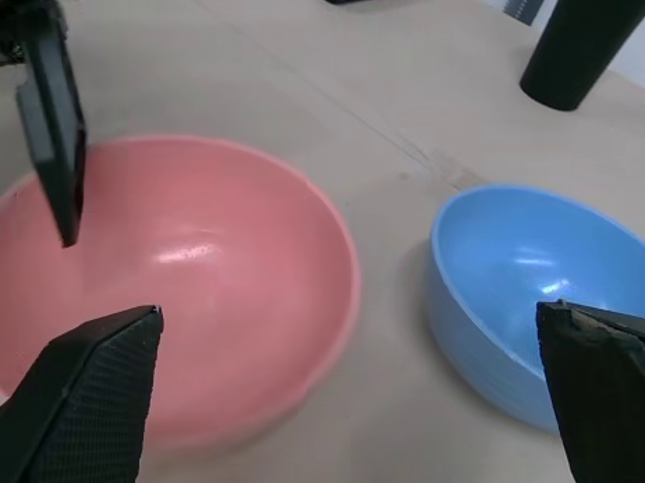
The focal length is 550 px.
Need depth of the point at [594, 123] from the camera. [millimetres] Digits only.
532

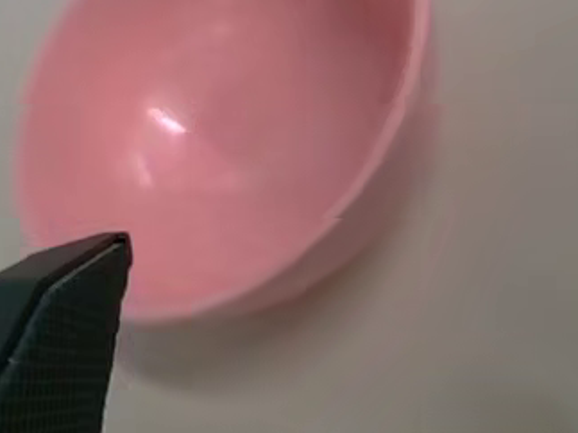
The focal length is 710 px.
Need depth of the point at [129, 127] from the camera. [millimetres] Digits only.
250

